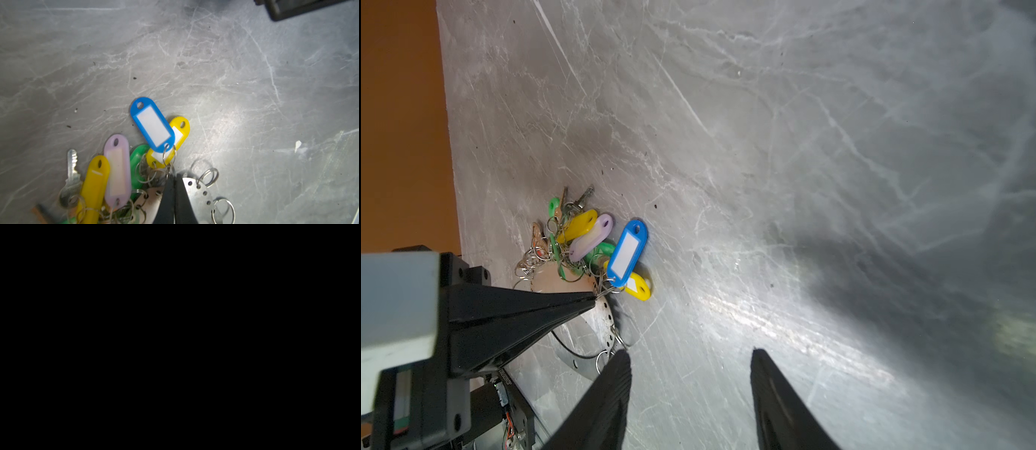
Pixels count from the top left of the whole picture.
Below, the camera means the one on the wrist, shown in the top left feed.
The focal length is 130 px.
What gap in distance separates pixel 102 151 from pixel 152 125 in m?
0.047

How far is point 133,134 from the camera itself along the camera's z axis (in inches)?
4.34

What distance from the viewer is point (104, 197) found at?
9.2 centimetres

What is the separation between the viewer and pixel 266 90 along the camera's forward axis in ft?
0.446

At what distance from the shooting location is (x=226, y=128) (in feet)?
0.415

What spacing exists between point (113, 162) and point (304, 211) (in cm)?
21.2

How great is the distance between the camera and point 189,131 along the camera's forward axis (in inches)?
4.70

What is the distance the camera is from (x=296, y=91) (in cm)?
14.3

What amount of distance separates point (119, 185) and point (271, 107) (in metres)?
0.162

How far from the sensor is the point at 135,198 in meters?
0.104

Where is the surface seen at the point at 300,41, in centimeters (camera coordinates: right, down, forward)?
(14.6, -7.5, 14.5)

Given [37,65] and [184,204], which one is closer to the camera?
[184,204]

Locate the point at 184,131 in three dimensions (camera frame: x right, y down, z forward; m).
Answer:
(0.009, 0.018, 0.112)

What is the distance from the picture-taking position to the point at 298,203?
14.1 cm

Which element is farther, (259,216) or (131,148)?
(259,216)

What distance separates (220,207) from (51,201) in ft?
0.480

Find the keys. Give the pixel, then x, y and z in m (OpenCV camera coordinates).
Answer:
[116,170], at (-0.045, 0.044, 0.098)
